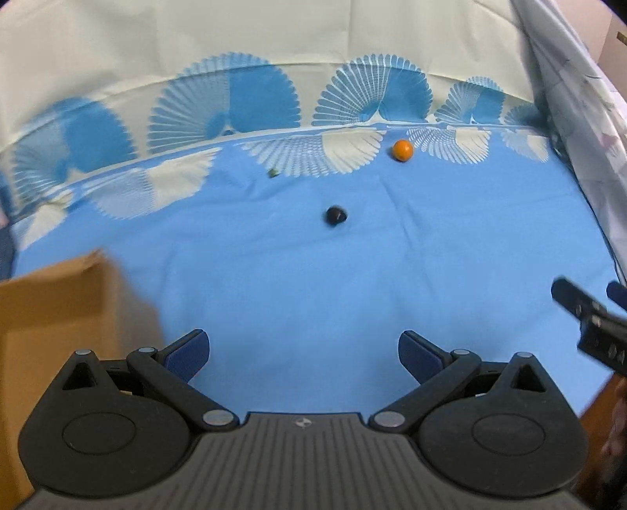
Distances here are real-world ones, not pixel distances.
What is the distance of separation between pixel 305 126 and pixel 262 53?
0.162m

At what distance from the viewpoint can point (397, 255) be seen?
14.47 inches

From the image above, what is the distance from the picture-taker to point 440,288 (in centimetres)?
34.4

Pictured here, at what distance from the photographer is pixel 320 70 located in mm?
425

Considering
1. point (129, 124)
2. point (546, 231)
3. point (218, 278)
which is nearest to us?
point (218, 278)

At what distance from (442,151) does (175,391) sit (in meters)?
0.584

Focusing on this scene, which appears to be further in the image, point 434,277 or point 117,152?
point 117,152

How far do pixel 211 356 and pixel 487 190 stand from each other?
52.2 centimetres

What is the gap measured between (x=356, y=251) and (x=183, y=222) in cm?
23.8

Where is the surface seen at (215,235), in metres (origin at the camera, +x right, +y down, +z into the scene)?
(-0.118, -0.036, 0.371)

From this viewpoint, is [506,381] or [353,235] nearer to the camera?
[506,381]

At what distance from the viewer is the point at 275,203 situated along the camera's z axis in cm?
40.3

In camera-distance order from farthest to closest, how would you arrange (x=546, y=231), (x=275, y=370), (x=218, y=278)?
(x=546, y=231), (x=218, y=278), (x=275, y=370)

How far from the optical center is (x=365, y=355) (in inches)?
11.74

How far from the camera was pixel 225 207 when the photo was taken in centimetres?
39.3

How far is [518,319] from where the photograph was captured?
0.320 metres

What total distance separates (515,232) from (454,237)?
0.471 ft

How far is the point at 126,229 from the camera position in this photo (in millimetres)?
374

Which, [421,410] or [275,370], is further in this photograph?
[275,370]

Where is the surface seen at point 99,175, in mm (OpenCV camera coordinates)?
(-365, -155, 405)

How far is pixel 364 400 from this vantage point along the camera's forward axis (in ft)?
0.891

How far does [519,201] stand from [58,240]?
845 millimetres

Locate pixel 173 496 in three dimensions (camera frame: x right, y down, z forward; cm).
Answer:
(-2.3, 4.1, 3.4)
